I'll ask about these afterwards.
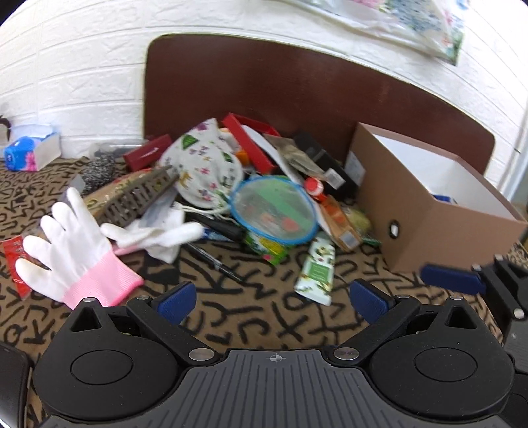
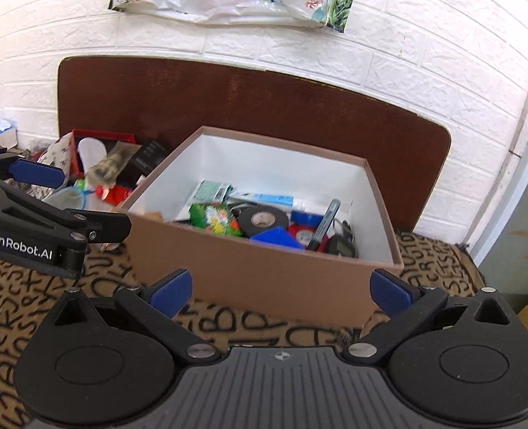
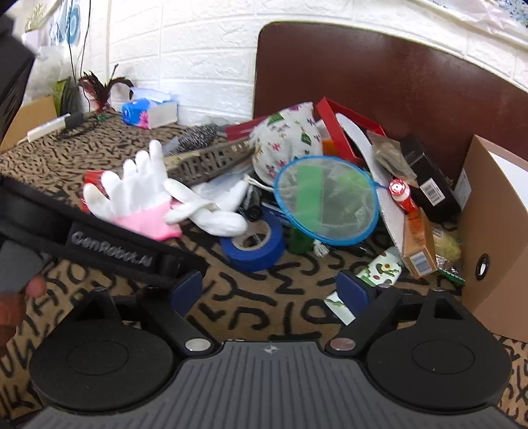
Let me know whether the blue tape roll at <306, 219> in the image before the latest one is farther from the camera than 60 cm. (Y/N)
N
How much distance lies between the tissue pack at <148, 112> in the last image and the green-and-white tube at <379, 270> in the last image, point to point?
About 58.8 cm, straight-line.
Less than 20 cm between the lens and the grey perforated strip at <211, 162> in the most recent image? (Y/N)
N
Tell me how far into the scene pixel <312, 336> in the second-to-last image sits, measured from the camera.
Its depth is about 30.7 cm.
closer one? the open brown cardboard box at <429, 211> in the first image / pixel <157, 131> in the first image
The open brown cardboard box at <429, 211> in the first image is nearer.
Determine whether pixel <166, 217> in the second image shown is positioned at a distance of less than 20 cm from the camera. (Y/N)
N
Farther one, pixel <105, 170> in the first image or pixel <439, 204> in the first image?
Pixel <105, 170> in the first image is more distant.
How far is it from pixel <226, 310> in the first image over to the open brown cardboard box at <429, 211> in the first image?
Roughly 23.7 cm in a straight line.
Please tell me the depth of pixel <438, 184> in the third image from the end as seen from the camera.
About 51.8 cm.
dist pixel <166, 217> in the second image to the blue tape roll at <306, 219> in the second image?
Roughly 22.0 cm in a straight line.
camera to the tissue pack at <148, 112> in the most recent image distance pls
Approximately 51.6 cm.
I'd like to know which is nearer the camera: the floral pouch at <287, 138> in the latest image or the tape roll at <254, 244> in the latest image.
It's the tape roll.
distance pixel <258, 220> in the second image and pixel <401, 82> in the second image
Around 36.5 cm, point to point.
